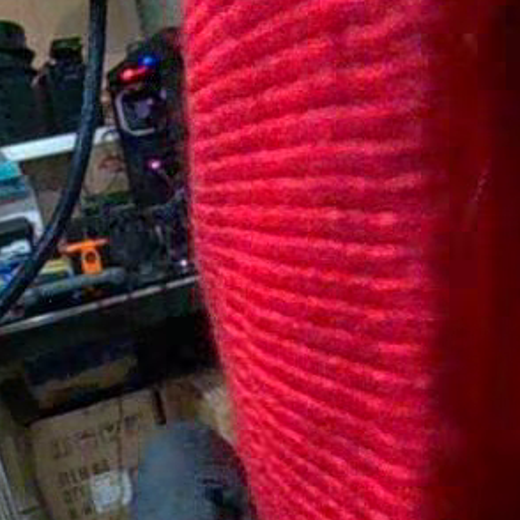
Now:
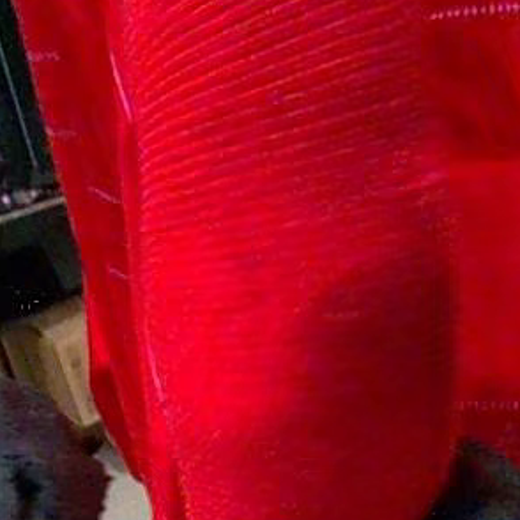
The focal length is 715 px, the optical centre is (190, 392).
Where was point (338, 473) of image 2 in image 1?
out of view
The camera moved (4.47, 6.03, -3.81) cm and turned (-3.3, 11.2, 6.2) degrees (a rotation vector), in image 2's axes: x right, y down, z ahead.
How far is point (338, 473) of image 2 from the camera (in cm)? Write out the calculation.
Match in image 1: out of view, so can't triangulate
Depth by eye ≈ 7.0 cm
